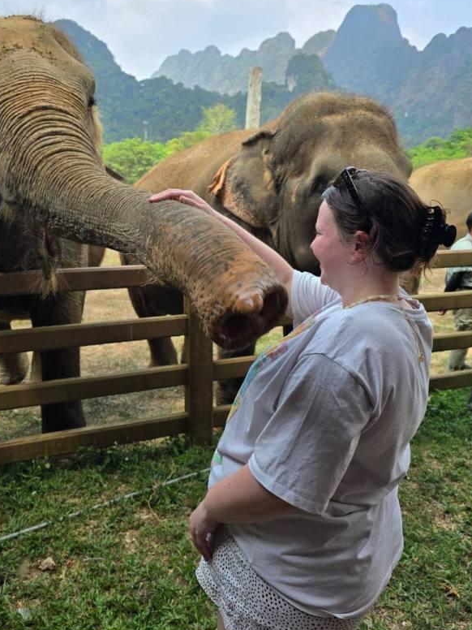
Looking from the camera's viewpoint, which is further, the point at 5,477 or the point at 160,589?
the point at 5,477

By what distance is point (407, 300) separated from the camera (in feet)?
4.20

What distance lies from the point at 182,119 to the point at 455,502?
72.4m

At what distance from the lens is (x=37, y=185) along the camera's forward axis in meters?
2.35

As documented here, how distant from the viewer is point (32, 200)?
2.38m

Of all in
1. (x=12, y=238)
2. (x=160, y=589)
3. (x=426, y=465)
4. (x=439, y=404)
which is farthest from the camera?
(x=439, y=404)

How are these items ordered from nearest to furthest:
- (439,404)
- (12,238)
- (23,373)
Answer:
(12,238) → (439,404) → (23,373)

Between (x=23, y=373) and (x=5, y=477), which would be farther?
(x=23, y=373)

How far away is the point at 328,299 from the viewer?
1.64 metres

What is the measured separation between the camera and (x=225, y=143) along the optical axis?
5.98 metres

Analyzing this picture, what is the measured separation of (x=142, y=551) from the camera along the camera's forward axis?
2.85 metres

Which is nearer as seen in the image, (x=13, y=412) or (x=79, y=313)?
(x=79, y=313)

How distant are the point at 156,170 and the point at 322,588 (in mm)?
5859

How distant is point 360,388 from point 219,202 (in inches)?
151

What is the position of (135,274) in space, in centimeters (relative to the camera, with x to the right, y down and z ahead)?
(-60, -24, 345)

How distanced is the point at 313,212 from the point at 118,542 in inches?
95.6

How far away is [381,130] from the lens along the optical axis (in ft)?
13.6

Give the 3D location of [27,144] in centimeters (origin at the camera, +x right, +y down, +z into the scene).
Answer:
(-90, -74, 246)

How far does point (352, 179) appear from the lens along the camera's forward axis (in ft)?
3.85

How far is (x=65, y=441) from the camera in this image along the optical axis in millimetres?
3521

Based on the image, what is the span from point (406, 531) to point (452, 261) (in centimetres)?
232

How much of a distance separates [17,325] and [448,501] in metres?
7.47

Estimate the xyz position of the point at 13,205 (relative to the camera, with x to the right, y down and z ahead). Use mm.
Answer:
(-1008, -494, 2597)
